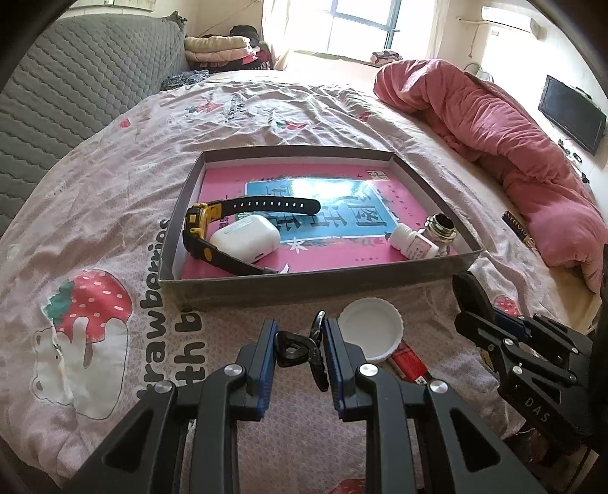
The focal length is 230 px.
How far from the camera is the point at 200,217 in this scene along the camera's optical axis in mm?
177

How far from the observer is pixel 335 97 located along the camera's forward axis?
2.199 ft

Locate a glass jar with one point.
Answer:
[441, 228]

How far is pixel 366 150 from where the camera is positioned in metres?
0.327

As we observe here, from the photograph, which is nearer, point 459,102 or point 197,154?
point 197,154

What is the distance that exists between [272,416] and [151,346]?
101 millimetres

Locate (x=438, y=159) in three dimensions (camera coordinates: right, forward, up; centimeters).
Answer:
(35.8, 48.8, 28.1)

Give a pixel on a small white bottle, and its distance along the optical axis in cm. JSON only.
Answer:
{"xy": [412, 241], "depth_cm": 20.0}

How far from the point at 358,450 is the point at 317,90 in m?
0.985

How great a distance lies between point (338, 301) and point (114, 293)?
0.201 meters

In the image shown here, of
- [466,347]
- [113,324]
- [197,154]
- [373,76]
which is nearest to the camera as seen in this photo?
[113,324]

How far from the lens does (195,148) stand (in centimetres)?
34.1

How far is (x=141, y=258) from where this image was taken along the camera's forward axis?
19.2cm

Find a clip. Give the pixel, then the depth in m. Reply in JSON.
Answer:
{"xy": [295, 348], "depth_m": 0.113}

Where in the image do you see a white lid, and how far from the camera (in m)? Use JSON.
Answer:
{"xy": [371, 331], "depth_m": 0.162}

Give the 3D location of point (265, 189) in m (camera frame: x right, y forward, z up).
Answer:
(-0.045, 0.272, 0.094)

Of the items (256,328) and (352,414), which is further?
(256,328)

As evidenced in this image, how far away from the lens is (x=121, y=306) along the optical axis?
0.499 ft

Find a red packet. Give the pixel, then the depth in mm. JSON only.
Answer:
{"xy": [410, 363], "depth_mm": 156}

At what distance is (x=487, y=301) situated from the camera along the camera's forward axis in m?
0.134

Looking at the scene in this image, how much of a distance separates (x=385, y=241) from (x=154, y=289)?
0.743 feet

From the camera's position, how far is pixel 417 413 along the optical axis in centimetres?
6.4

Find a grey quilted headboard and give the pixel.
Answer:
(76,95)
